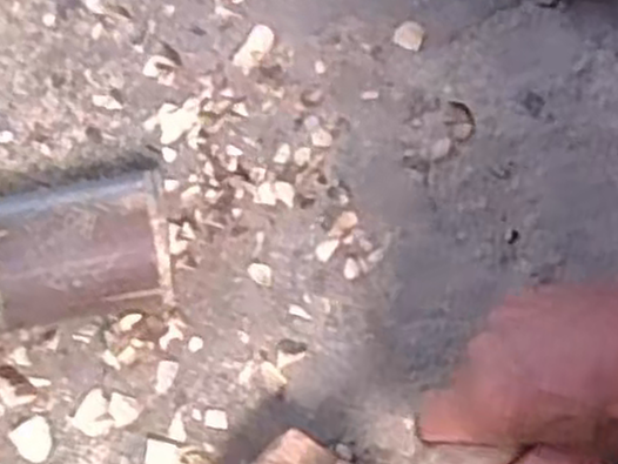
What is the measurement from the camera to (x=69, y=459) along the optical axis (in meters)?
0.540

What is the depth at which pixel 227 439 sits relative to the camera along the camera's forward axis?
1.810 ft

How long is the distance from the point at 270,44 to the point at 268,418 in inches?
10.06

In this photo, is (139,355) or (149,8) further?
(149,8)

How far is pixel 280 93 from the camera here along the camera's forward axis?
2.086 feet

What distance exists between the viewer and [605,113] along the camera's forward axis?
0.645m

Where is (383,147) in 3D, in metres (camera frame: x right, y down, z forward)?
(0.049, -0.056, 0.628)

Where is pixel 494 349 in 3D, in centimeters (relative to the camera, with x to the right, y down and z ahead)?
(8.5, 5.4, 45.0)

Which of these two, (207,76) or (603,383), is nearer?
(603,383)

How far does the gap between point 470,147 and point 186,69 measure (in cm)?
19.8

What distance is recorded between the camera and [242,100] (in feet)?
2.065

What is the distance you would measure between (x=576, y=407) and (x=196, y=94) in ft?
1.082

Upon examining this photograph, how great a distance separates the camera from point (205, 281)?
58.6 cm

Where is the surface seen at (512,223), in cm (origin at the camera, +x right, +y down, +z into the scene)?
(12.8, -0.6, 61.1)

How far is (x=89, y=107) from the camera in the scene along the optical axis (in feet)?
2.037

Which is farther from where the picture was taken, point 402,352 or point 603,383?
point 402,352

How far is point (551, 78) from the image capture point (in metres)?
0.647

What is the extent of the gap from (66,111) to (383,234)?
226 millimetres

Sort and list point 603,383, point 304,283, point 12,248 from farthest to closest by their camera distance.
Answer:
point 304,283 → point 12,248 → point 603,383

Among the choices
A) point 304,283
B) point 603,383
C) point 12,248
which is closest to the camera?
point 603,383

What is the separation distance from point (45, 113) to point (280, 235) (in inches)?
7.09

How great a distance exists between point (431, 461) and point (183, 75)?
0.313 meters

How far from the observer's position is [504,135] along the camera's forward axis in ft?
2.075
